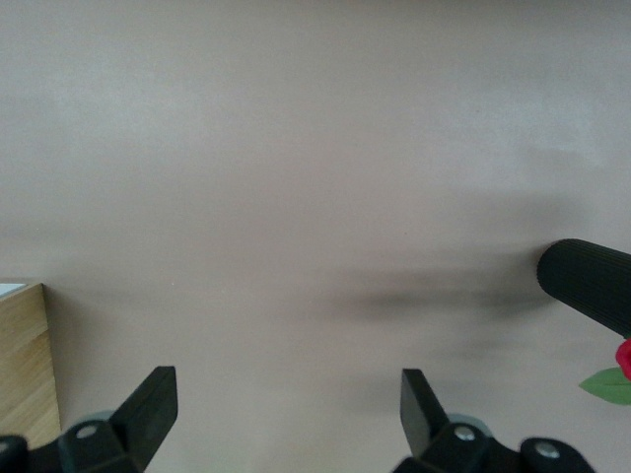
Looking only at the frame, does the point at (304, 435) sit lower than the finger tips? Yes.
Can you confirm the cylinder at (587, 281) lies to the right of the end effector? Yes
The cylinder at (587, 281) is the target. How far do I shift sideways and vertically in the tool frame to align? 0.340 meters right; 0.027 meters down.
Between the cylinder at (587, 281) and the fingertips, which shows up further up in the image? The cylinder at (587, 281).
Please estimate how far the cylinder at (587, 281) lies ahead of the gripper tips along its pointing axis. Roughly 0.290 meters.
